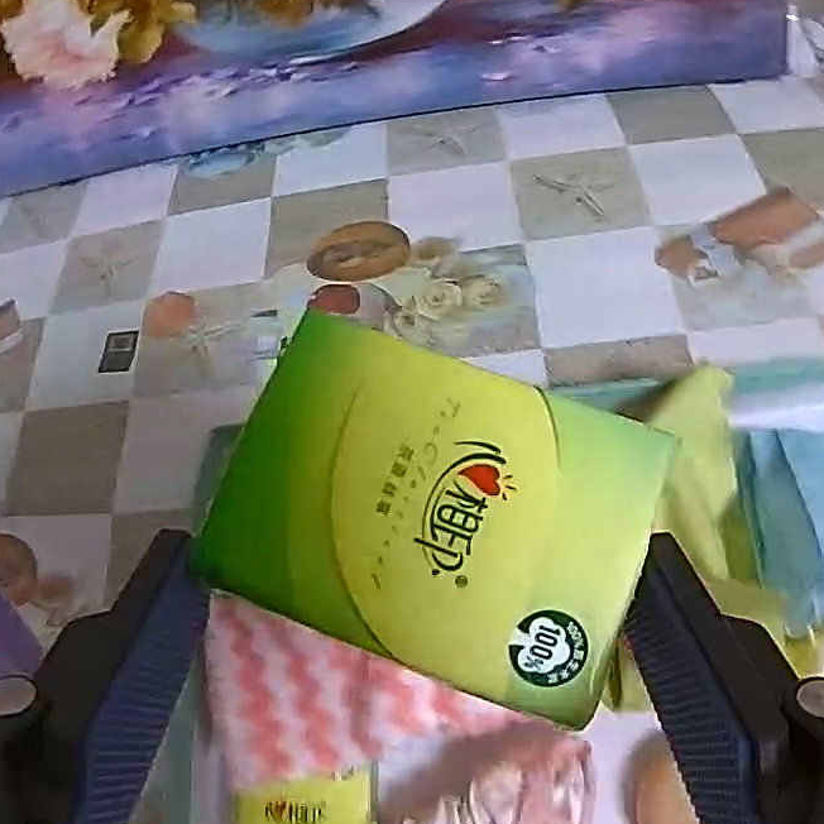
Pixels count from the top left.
- the green tissue pack distance from lens (inches): 4
